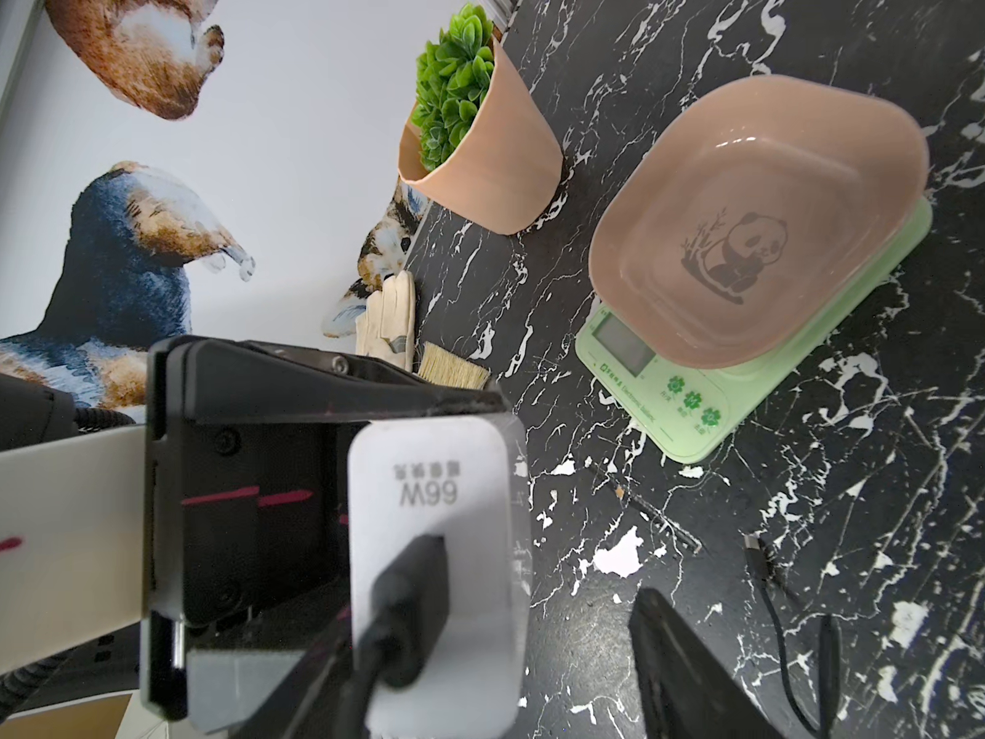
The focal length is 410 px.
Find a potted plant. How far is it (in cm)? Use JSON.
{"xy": [478, 147], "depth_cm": 34.0}
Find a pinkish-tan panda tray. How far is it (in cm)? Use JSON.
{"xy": [774, 188], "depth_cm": 24.4}
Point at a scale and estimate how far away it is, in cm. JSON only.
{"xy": [687, 406], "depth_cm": 26.4}
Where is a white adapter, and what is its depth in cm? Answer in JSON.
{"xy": [437, 473], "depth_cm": 6.9}
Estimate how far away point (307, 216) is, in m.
0.578
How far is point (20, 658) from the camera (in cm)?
8.8
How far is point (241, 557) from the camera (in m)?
0.111
